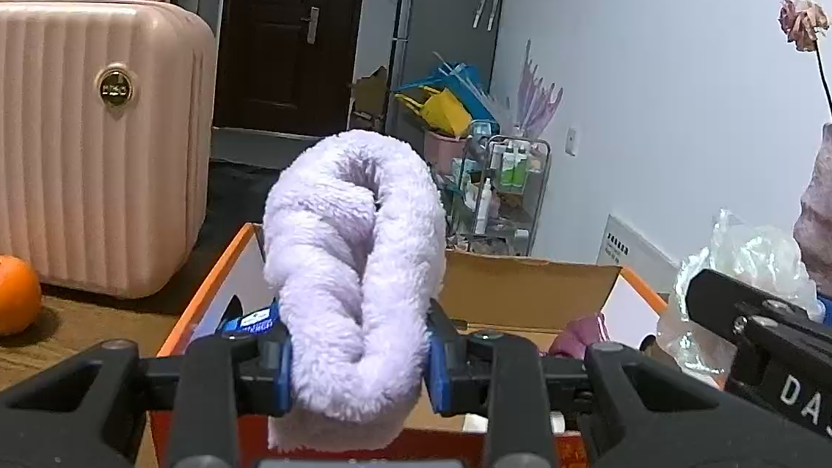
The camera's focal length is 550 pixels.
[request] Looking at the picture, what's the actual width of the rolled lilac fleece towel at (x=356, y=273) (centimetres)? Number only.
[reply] 4.2
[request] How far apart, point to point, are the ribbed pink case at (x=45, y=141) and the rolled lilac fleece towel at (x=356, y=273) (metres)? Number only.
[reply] 0.329
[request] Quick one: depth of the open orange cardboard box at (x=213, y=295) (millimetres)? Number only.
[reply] 325
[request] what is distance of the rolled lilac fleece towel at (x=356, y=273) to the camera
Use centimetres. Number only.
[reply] 13.7
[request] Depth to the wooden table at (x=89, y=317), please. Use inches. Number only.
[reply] 15.0
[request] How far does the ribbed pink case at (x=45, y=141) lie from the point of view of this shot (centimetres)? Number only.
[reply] 36.0
